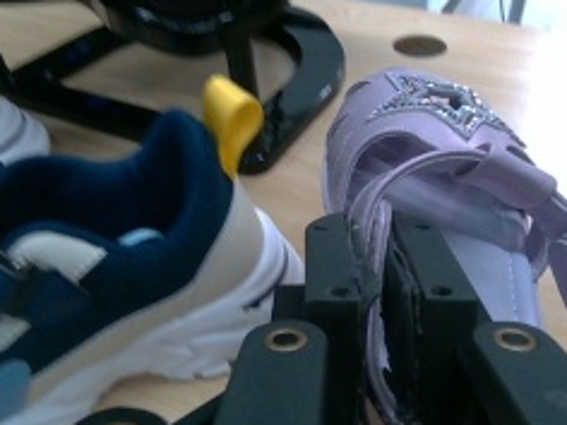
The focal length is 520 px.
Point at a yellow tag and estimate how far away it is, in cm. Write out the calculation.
Position in the image: (234, 114)
Endpoints: (204, 114), (251, 138)
Size in pixels = √((251 − 204)² + (138 − 114)²) = 53 px
Actual size ≈ 2.0 cm
Depth = focal length × actual size ÷ size in pixels = 520 × 2.0 ÷ 53 = 19.6 cm
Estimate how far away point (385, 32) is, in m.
0.503
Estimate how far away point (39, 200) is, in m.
0.211
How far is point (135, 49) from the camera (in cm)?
49.1
